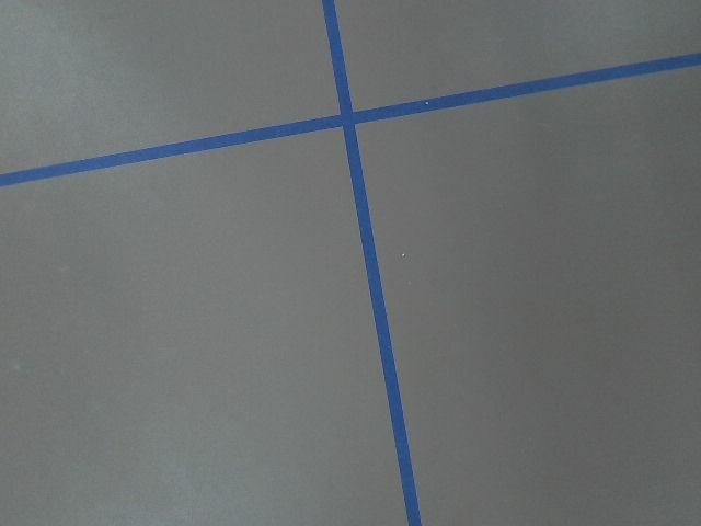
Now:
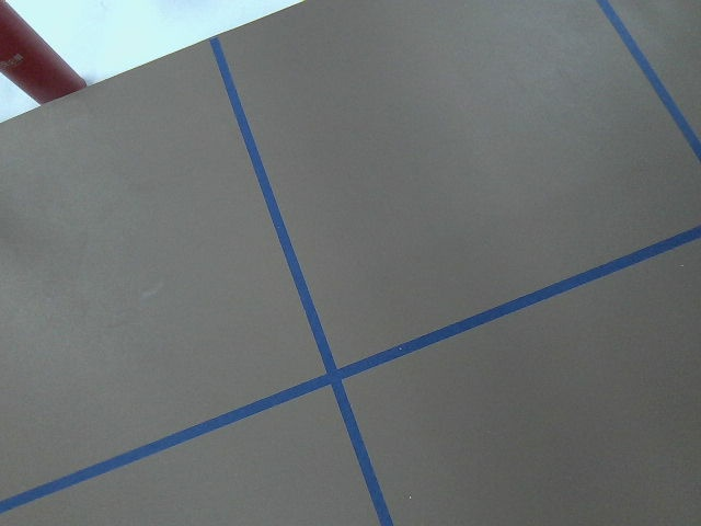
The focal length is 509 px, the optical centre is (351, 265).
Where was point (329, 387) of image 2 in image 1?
[340, 129]
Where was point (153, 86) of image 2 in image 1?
out of view
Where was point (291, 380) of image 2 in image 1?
[301, 113]
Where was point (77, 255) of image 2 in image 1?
out of view
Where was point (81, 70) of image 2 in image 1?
out of view
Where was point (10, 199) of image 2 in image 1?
out of view
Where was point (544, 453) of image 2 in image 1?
[552, 239]
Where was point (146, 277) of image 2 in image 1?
out of view
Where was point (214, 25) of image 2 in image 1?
out of view
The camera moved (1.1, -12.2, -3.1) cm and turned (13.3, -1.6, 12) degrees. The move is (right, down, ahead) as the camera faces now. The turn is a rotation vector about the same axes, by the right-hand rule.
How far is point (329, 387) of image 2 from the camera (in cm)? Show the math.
Match in image 1: (340, 129)
Lens distortion: small
With the camera's turn undone = (340, 129) rotated by (-13.3, 1.6, -12) degrees = (339, 253)
Parallax in y = 253 - 387 = -134 px
Pixels from centre = 253 - 265 = -12 px
Depth = (focal length * move down - pixels from centre * move ahead) / parallax = (509 * (-12.2) - (-12) * (-3.1)) / (-134) = (-6209.8 - 37.2) / (-134) = -6247 / (-134) = 46.6 cm
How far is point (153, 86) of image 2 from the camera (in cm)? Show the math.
Match in image 1: out of view, so can't triangulate
Estimated depth ≈ 55.8 cm
